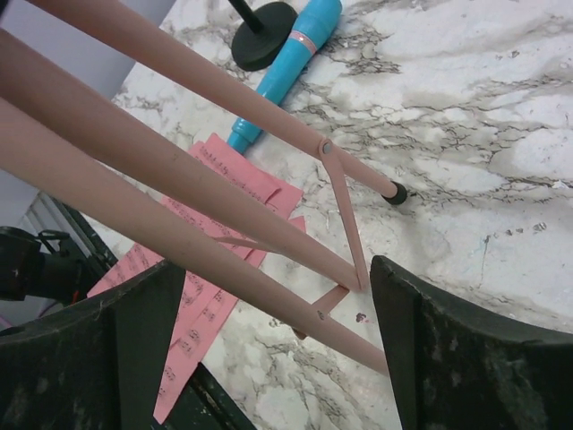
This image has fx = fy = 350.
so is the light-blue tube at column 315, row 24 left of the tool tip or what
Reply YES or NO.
NO
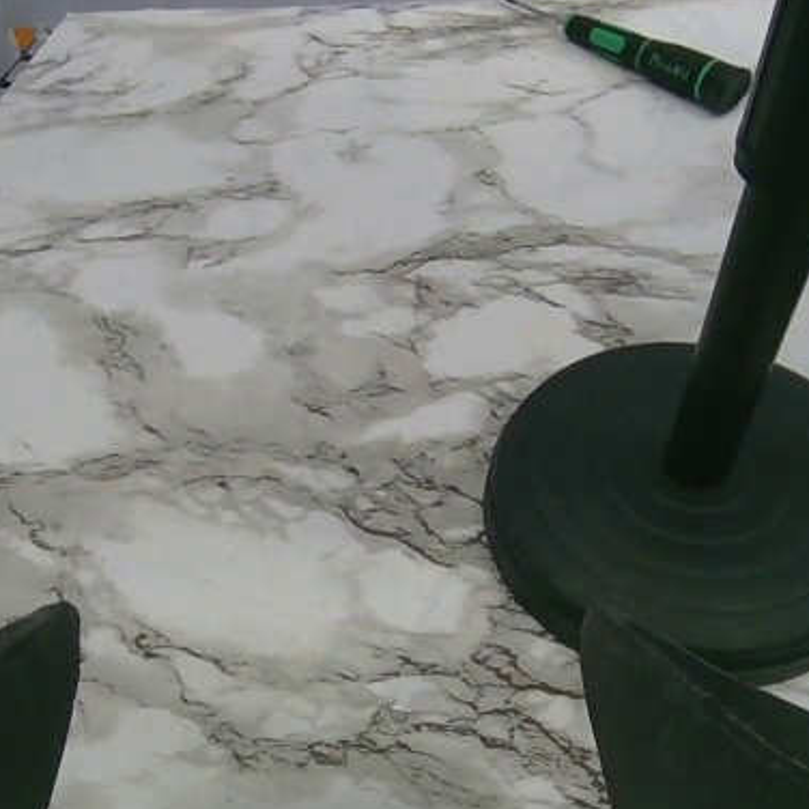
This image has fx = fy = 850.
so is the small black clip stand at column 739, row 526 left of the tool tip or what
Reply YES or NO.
NO
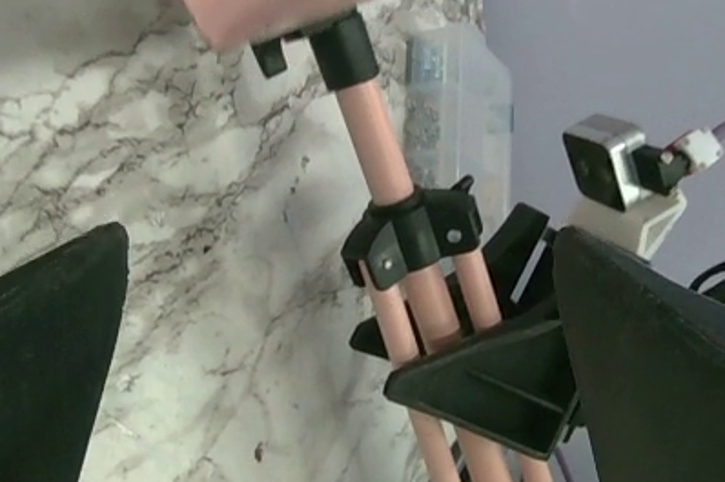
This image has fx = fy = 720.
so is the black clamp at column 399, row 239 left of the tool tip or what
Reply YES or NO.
NO
